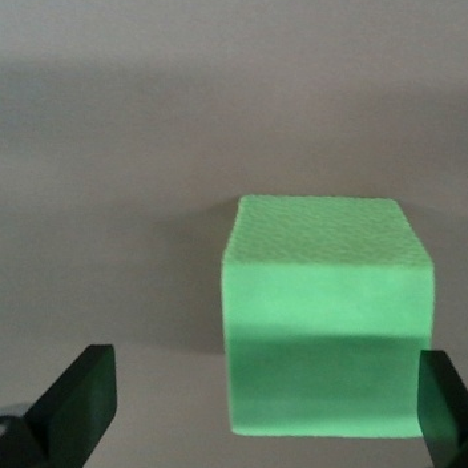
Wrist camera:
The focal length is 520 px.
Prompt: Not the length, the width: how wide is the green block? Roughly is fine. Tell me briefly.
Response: Looks like 6 cm.

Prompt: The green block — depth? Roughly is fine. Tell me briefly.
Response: 14 cm from the camera.

